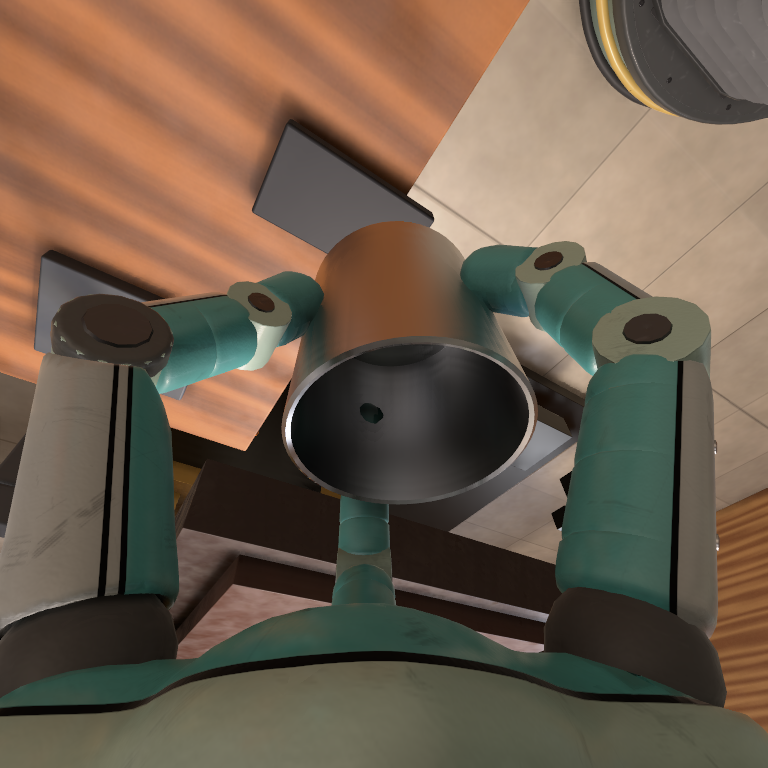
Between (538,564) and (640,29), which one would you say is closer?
(640,29)

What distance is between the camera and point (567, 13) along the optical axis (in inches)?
31.55

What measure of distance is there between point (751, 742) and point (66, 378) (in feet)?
0.302

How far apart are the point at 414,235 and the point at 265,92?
0.520 ft

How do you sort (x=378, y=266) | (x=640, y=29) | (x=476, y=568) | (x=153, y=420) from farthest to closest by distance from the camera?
1. (x=476, y=568)
2. (x=640, y=29)
3. (x=378, y=266)
4. (x=153, y=420)

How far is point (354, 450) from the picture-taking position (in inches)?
5.52

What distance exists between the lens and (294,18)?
200mm

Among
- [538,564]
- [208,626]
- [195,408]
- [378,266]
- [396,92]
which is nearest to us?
[378,266]

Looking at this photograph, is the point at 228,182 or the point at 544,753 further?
the point at 228,182

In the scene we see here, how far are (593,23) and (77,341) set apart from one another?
1.028m

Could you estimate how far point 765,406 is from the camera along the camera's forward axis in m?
1.590

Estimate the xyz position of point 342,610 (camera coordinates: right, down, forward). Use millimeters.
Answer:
(-3, 19, 33)

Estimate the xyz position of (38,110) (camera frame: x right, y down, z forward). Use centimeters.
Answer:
(-18.8, -14.9, 22.2)

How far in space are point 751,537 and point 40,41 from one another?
2.771 metres

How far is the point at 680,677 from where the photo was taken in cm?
4.3

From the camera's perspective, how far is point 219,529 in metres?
0.789

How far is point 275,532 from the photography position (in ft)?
2.778

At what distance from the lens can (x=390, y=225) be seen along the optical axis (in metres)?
0.137

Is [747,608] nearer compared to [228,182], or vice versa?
[228,182]

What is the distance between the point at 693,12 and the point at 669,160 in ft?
1.654

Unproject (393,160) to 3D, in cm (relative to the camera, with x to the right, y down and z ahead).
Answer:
(0.6, -13.4, 24.4)

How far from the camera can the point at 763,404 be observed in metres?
1.582

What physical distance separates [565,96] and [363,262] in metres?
1.054
